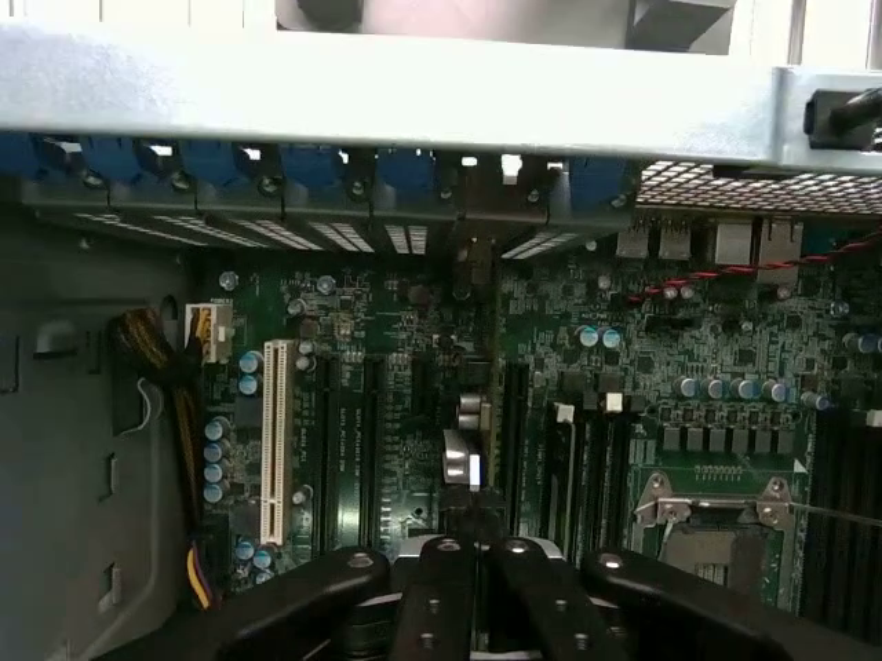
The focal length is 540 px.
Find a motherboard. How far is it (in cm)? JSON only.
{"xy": [644, 423], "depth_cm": 24.1}
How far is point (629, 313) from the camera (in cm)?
23.8
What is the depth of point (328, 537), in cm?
23.9
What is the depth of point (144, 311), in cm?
17.2
